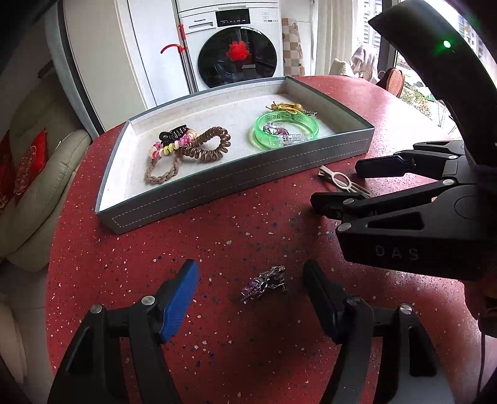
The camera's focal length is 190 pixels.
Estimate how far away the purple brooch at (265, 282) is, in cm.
12.5
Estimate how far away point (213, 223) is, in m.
0.15
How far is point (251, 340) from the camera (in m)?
0.10
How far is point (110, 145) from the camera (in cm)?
28.0
